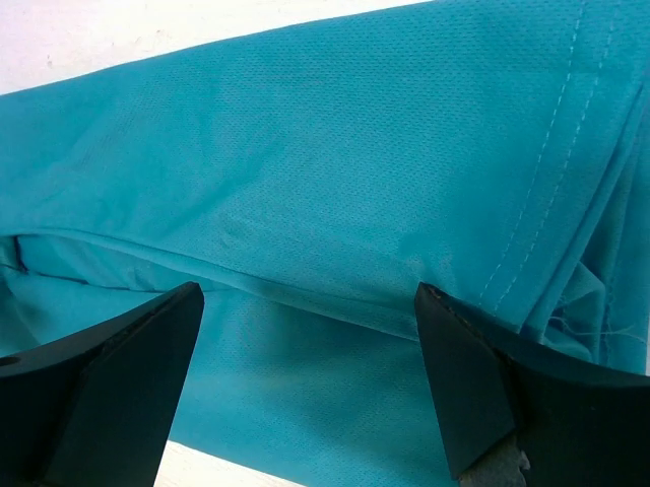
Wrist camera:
In this photo, does the surface at 623,316 lie less than 300 millimetres from the point the shot was taken from? True or false? true
Measure the surface at 623,316 to the surface at 172,212, straight line. 190 millimetres
Measure how far the surface at 460,383 and the surface at 518,90 are from each other. 88 millimetres
